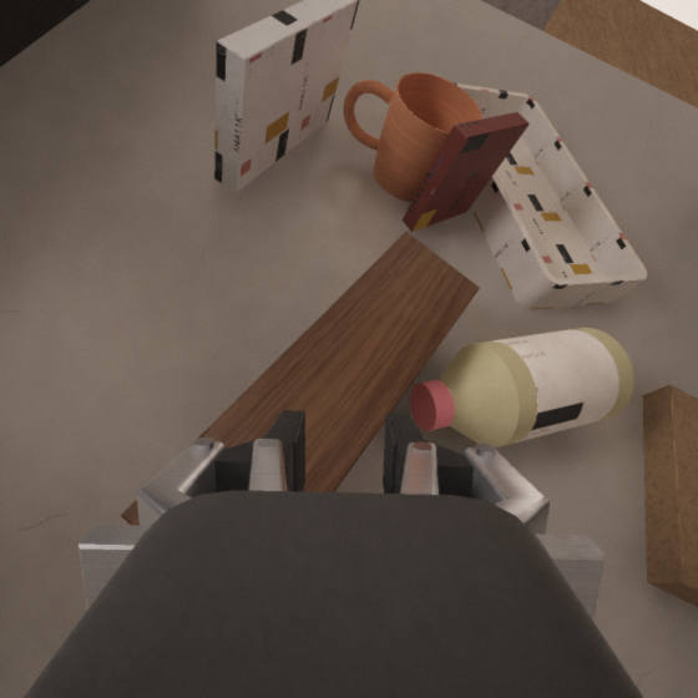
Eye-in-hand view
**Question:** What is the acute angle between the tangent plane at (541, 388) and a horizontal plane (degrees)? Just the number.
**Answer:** 19

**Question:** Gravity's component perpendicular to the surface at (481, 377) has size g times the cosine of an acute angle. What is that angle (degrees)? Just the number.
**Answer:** 38

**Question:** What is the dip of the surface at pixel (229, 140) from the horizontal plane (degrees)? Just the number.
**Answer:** 90

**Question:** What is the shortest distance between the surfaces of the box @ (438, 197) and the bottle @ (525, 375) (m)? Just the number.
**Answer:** 0.13

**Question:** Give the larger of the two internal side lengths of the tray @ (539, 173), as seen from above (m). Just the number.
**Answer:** 0.25

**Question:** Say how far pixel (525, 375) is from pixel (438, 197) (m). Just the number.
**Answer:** 0.18

